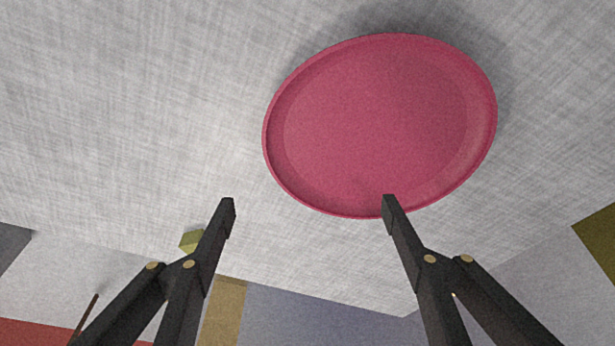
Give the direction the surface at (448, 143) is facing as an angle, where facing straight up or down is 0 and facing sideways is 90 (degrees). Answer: 0°
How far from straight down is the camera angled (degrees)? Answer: 44°
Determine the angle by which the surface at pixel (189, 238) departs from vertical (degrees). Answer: 1°
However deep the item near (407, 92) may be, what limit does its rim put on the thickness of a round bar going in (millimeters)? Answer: 247 mm
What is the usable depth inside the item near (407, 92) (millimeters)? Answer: 16 mm
